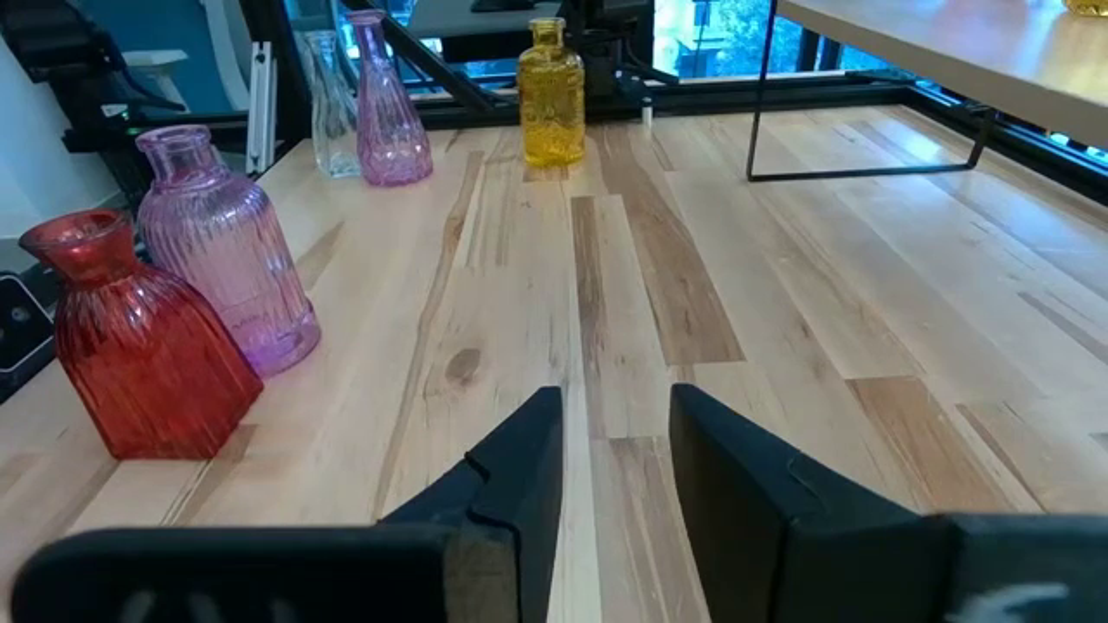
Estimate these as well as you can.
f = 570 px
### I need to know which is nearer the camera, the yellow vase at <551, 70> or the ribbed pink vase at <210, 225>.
The ribbed pink vase

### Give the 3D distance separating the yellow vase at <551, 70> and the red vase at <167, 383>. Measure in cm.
39.8 centimetres

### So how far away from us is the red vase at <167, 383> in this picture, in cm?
24.8 centimetres

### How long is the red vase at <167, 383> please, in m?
0.119 metres

